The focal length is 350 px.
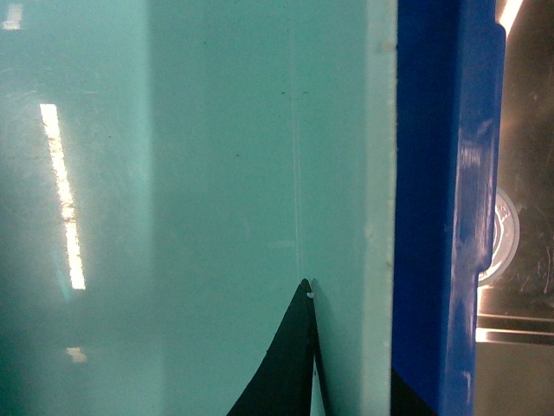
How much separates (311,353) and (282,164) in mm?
88

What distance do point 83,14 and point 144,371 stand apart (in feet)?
0.511

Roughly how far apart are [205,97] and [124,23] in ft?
0.146

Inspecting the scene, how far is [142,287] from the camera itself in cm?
15.2

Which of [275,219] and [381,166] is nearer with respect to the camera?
[381,166]

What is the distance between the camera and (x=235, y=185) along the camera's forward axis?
0.150 meters

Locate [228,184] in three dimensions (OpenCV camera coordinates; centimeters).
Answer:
(-2.3, -1.4, 15.0)

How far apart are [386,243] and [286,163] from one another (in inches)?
3.54

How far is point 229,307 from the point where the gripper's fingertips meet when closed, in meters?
0.065

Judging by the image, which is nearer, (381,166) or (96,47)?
(381,166)

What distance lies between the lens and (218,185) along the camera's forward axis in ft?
0.491

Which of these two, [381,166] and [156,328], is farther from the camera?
[156,328]

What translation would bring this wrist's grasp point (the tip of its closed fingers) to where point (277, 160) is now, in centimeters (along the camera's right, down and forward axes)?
(-1.1, -4.6, 4.6)

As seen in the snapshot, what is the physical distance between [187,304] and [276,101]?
96 mm

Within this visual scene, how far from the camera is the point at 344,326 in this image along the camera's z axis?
0.073 metres

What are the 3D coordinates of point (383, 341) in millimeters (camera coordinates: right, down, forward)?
(18, 22, 61)

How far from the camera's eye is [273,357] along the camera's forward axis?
7.1cm

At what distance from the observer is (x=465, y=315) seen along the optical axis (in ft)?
0.488

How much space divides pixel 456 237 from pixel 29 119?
0.607ft

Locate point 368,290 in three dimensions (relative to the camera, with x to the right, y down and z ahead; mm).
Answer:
(16, 14, 64)

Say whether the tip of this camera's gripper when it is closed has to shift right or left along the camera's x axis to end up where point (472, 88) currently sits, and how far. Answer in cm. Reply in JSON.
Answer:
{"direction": "right", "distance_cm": 7.0}

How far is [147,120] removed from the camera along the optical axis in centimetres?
14.5

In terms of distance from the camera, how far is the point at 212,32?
145 millimetres

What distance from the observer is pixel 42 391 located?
0.156 m

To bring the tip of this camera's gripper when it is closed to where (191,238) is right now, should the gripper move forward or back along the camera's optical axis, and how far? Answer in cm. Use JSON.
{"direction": "forward", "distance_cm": 5.0}
